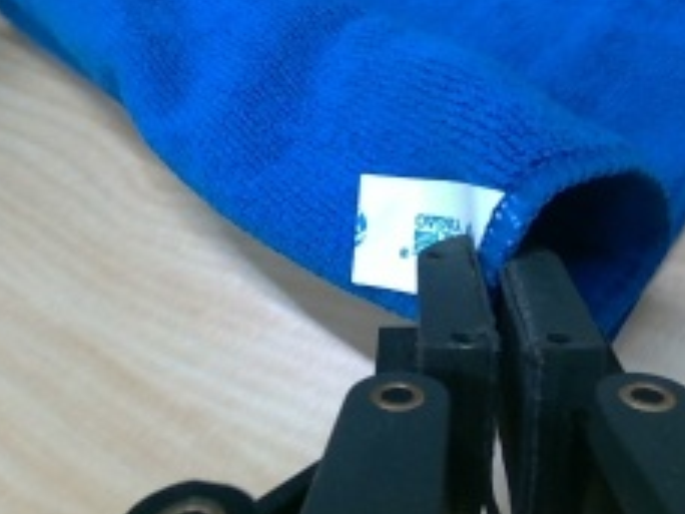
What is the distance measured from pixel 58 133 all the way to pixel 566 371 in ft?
0.729

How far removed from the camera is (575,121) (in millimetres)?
115

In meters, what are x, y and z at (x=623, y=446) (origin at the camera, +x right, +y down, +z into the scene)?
(0.027, 0.018, 0.059)

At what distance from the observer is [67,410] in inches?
6.95

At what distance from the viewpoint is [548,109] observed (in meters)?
0.118

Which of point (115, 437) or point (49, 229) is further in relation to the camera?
point (49, 229)

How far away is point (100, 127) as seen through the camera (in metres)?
0.238

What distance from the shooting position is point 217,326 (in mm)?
173

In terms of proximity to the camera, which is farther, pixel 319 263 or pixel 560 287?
pixel 319 263

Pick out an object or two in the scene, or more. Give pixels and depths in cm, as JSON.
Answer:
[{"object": "cloth", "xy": [467, 25], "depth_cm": 19.4}, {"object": "white label", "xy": [422, 226], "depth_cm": 11.8}]

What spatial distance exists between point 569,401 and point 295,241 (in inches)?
3.57

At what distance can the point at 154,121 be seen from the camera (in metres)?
0.191

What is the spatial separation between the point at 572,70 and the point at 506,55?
0.021m

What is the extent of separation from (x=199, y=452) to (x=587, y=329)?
0.108 meters

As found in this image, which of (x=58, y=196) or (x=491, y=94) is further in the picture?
(x=58, y=196)

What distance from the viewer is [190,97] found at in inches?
7.26

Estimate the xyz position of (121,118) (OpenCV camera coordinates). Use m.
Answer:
(-0.075, -0.048, 0.236)

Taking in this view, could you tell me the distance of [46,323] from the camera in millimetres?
196
